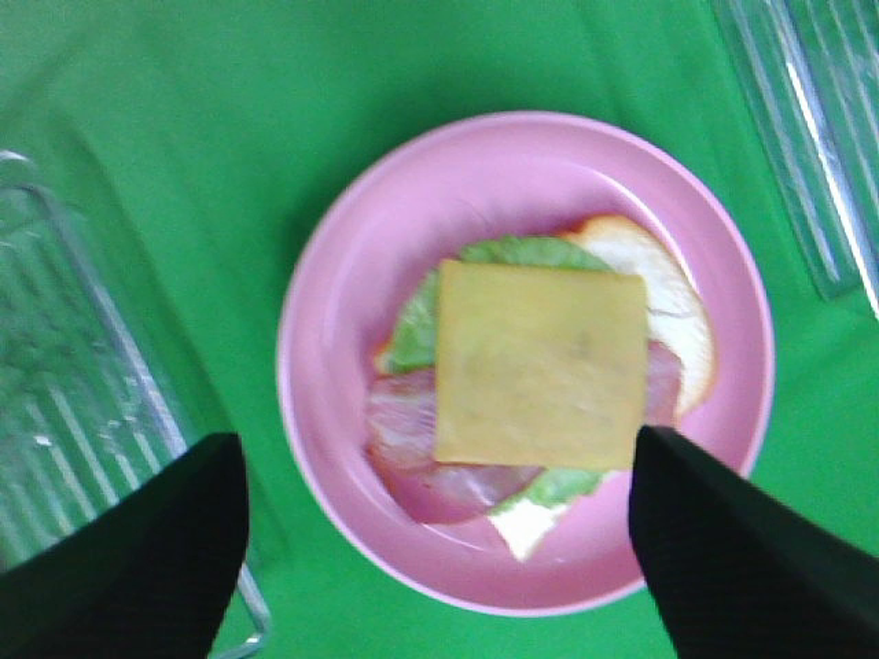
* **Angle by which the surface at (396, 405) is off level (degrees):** 2
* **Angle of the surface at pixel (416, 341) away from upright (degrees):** 78
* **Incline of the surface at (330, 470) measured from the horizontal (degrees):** 55
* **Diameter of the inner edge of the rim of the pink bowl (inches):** 7.9
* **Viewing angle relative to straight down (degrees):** 10
